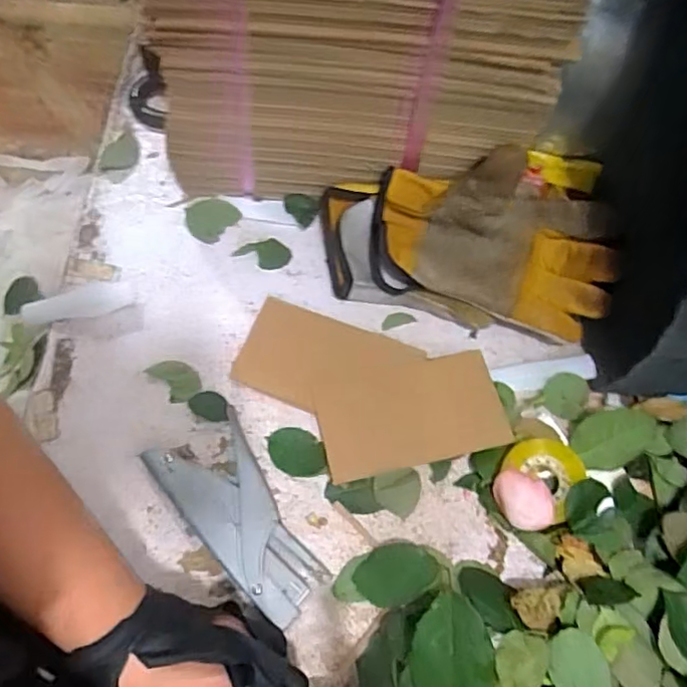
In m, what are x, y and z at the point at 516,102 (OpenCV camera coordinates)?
(0.124, -0.173, 0.445)

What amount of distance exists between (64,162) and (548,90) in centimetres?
100.3

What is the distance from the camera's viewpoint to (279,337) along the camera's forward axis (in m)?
0.51

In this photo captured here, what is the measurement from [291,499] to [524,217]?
28.4cm

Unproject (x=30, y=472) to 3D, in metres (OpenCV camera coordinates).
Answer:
(-0.153, 0.063, 0.304)

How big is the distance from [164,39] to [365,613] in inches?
16.13

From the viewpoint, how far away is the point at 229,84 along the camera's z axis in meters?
0.45

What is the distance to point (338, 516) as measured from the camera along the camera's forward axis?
448 millimetres

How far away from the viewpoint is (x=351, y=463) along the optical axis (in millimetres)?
461

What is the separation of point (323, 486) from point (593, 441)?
0.20 m

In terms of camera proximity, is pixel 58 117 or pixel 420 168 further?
pixel 58 117

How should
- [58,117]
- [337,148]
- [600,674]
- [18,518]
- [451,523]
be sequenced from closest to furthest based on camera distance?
[18,518]
[600,674]
[451,523]
[337,148]
[58,117]

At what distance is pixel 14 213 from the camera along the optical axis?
1076mm

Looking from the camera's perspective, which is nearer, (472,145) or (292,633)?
(292,633)

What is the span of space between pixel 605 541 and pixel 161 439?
329 millimetres

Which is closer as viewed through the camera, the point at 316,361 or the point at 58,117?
the point at 316,361

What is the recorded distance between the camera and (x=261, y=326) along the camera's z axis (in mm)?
513

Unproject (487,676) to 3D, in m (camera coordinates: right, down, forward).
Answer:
(0.085, 0.197, 0.366)

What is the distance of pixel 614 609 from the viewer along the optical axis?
40.3cm

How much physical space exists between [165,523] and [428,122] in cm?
35.2

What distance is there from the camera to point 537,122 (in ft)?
1.51

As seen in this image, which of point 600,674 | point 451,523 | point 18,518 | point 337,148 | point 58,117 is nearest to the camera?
point 18,518

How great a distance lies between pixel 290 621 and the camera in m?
0.40
